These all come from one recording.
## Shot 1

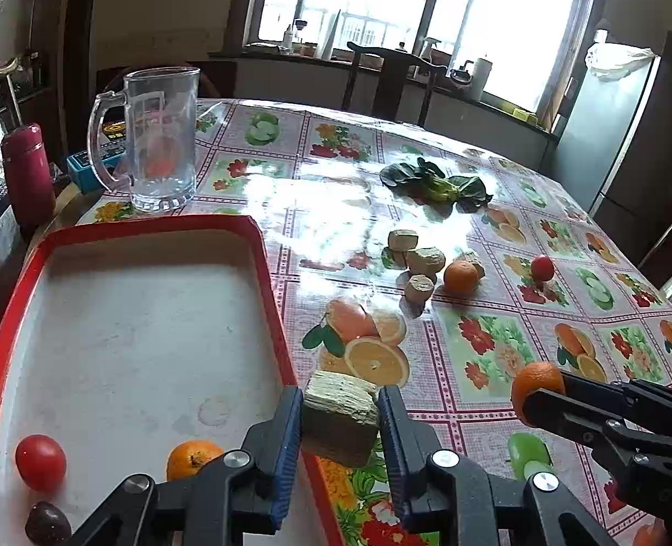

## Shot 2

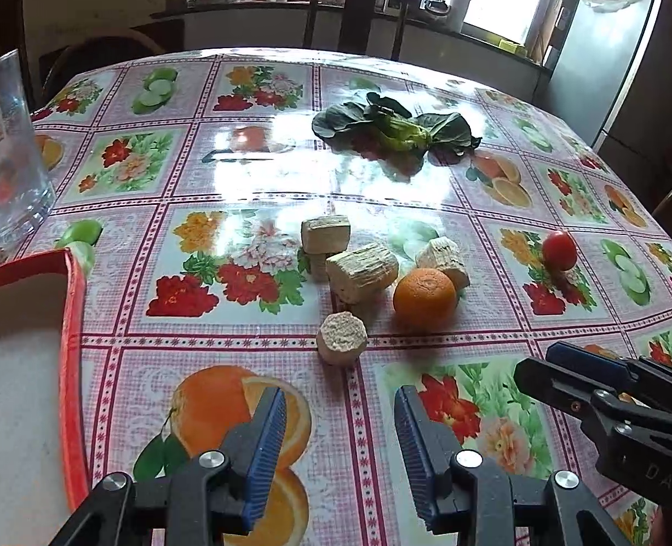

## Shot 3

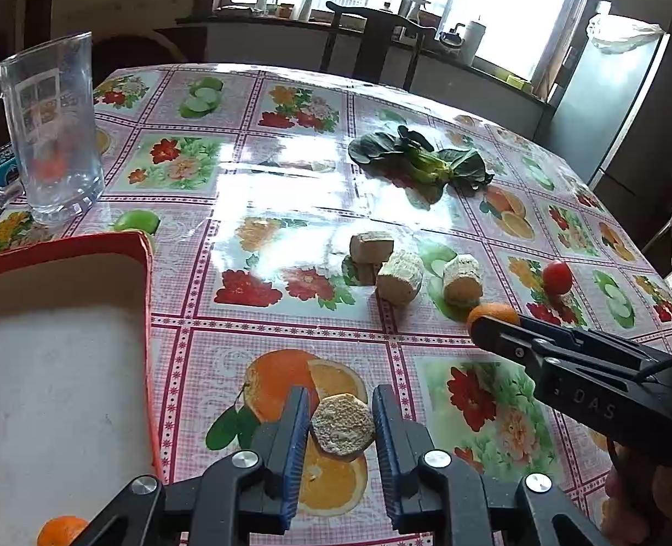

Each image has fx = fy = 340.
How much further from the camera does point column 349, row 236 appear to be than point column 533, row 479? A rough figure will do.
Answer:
It's 21 cm deeper.
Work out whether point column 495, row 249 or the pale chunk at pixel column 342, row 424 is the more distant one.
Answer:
I think point column 495, row 249.
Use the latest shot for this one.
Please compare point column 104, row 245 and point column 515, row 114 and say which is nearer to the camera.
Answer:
I'd say point column 104, row 245.
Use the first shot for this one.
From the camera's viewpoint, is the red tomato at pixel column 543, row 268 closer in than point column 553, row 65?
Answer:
yep
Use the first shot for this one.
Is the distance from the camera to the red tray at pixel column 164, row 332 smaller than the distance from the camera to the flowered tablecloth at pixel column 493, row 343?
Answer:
yep
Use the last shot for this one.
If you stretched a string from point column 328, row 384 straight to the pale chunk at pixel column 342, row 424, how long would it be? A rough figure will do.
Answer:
Roughly 7 cm.
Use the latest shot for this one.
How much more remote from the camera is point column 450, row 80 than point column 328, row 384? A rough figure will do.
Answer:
It's 119 cm deeper.
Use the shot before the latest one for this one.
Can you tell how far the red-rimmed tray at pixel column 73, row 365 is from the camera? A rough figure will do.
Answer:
It's 12 cm away.
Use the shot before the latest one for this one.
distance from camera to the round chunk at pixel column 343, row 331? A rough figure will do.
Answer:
Roughly 16 cm from the viewpoint.
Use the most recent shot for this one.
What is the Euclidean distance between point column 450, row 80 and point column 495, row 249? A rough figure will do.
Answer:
Somewhere around 144 cm.
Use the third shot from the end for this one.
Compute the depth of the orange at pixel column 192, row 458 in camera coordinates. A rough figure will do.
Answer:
Its depth is about 13 cm.
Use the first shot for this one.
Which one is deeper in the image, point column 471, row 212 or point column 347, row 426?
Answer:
Point column 471, row 212.
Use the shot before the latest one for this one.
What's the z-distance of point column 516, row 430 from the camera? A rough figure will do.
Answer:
Its depth is about 15 cm.
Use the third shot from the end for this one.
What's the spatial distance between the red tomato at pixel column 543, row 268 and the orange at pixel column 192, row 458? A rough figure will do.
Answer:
I get 42 cm.
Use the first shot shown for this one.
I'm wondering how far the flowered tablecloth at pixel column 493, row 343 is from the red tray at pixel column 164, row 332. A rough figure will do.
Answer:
Roughly 27 cm.
